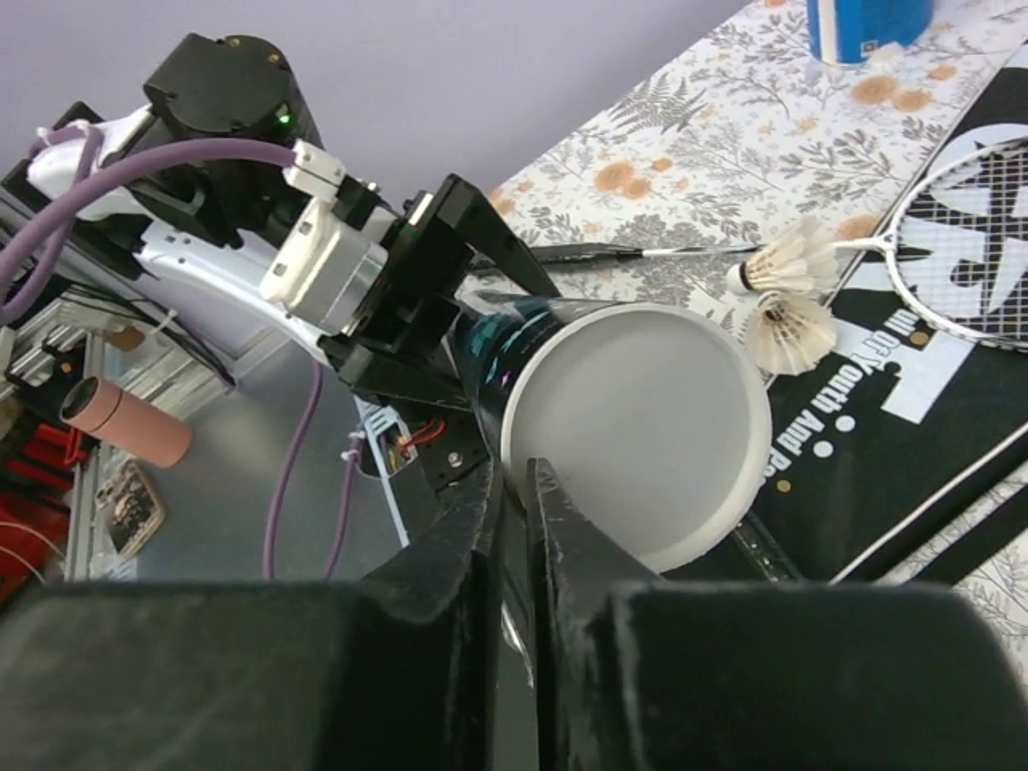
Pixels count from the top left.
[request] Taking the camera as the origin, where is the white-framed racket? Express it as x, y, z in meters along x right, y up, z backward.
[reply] (0.332, 0.113, -0.478)
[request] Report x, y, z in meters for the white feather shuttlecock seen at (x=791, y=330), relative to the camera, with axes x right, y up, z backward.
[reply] (0.204, 0.047, -0.473)
